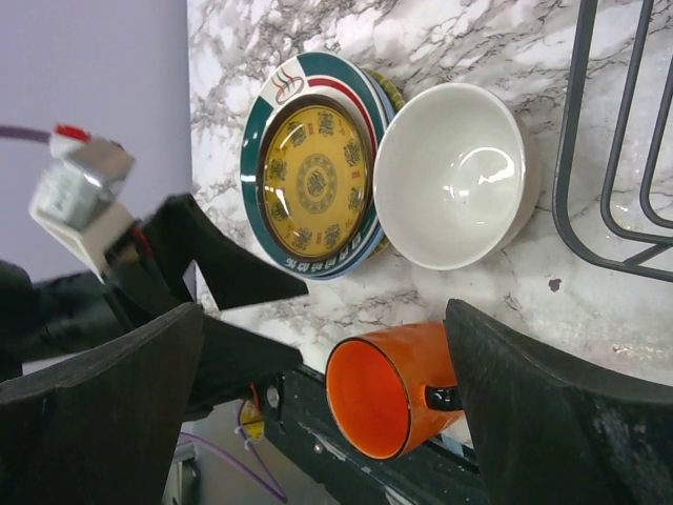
Which way, right or left, should the cream-white bowl at (x=456, y=168) be shifted to be centred horizontally in the image?
Answer:
left
Say left or right: where is the orange mug relative to the gripper in the picture?
Answer:
right
which way should the gripper go, right or left, to give the yellow patterned plate at (x=313, y=170) more room?
Answer:
right
The orange mug stays where it is. Does the yellow patterned plate at (x=313, y=170) need to move up or down in the image to get there?
Answer:
down
